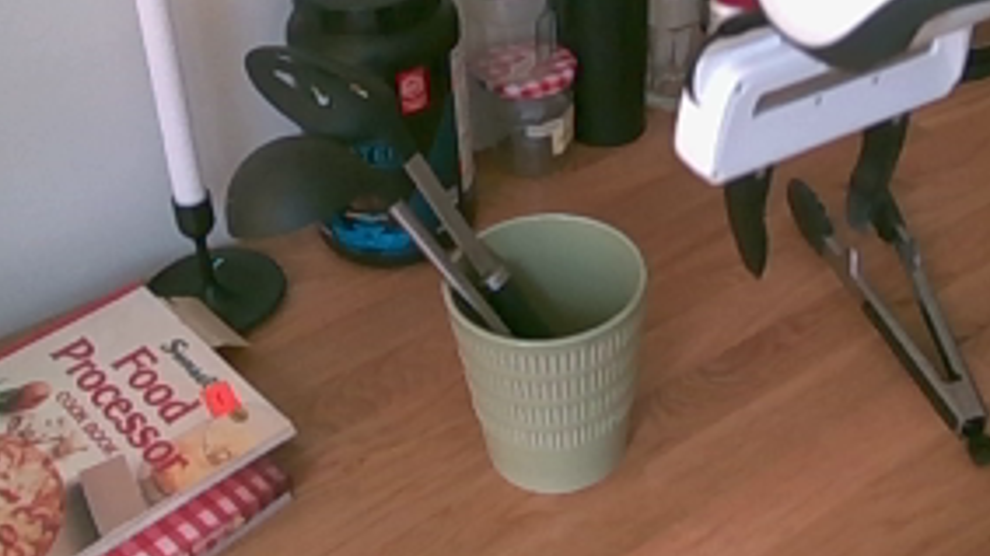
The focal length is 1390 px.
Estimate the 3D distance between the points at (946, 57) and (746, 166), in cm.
15.1
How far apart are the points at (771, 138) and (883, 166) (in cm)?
11.8
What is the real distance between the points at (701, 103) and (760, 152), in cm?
5.2
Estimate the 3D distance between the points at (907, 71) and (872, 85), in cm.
2.7
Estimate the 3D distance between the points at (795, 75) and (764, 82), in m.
0.023
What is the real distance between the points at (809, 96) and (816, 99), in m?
0.006
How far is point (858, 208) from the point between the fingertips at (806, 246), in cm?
4.4
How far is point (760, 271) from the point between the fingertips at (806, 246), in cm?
4.7
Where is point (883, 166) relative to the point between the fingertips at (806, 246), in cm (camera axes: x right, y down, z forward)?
4.6, -5.3, -1.6
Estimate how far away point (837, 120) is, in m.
0.819
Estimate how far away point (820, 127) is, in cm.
81.3
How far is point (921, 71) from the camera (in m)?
0.840
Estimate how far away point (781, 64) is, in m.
0.768
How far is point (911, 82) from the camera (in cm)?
83.9
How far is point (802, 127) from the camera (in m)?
0.804
